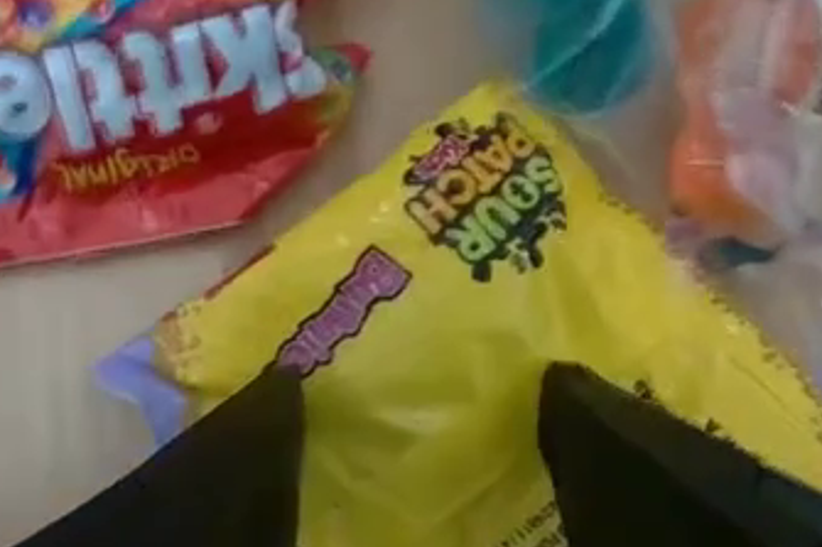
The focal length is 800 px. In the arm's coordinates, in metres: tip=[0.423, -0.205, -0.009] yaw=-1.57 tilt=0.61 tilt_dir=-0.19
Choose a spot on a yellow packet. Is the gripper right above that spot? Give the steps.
Yellow packet: at (548, 349)
Spot straight below the gripper: (430, 409)
Gap right in the image ≈ 0.013 m
Gap up in the image ≈ 0.007 m
Image right, in the arm's axes = (cos(yaw), sin(yaw)) = (cos(-1.57), sin(-1.57)) = (0.001, -1.000)
Image up, in the arm's axes = (-sin(yaw), cos(yaw)) = (1.000, 0.001)
Move = gap right · image right + gap up · image up = 0.013 · (0.001, -1.000) + 0.007 · (1.000, 0.001) = (0.007, -0.013) m
Goal = tip + move = (0.423, -0.205) + (0.007, -0.013) = (0.430, -0.218) m
Length of the move = √(0.007² + (-0.013)²) = 0.015 m
Lined up (within 0.02 m)? 0.015 < 0.02, so yes
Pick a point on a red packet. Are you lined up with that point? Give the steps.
Red packet: at (69, 30)
Spot straight below the gripper: (430, 409)
Gap right in the image ≈ -0.049 m
Gap up in the image ≈ 0.044 m
Image right, in the arm's axes = (cos(yaw), sin(yaw)) = (cos(-1.57), sin(-1.57)) = (0.001, -1.000)
Image up, in the arm's axes = (-sin(yaw), cos(yaw)) = (1.000, 0.001)
Move = gap right · image right + gap up · image up = -0.049 · (0.001, -1.000) + 0.044 · (1.000, 0.001) = (0.044, 0.049) m
Goal = tip + move = (0.423, -0.205) + (0.044, 0.049) = (0.467, -0.156) m
Length of the move = √(0.044² + 0.049²) = 0.066 m
Lined up (within 0.02 m)? 0.066 ≥ 0.02, so no
